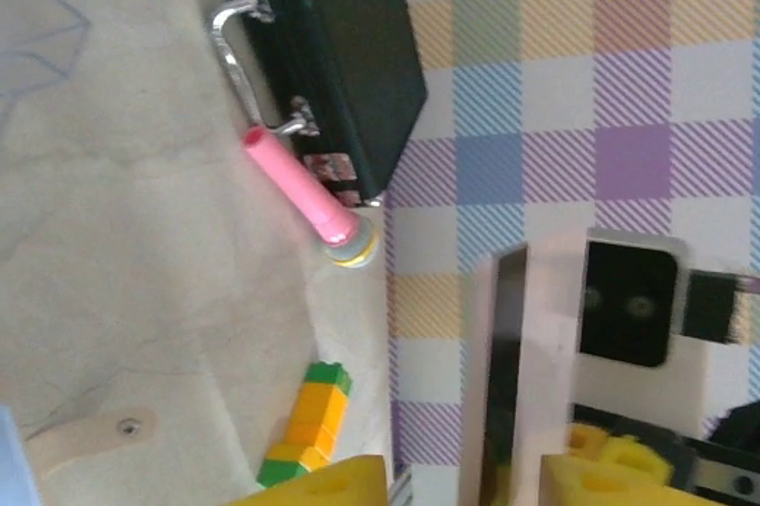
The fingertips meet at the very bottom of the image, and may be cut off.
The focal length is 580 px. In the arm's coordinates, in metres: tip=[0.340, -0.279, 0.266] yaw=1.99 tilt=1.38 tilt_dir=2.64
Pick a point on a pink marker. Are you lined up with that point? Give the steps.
Pink marker: at (350, 236)
Going straight down, the gripper lands: left of the picture
Error right in the picture ≈ 0.378 m
Error up in the picture ≈ 0.140 m
Picture right, in the arm's axes = (cos(yaw), sin(yaw)) = (cos(1.99), sin(1.99)) = (-0.407, 0.913)
Picture up, in the arm's axes = (-sin(yaw), cos(yaw)) = (-0.913, -0.407)
Move = error right * picture right + error up * picture up = 0.378 * (-0.407, 0.913) + 0.140 * (-0.913, -0.407) = (-0.282, 0.288) m
Target = tip + move = (0.340, -0.279) + (-0.282, 0.288) = (0.058, 0.009) m
Length of the move = sqrt((-0.282)^2 + 0.288^2) = 0.403 m
Lined up (within 0.02 m)? 0.403 >= 0.02, so no
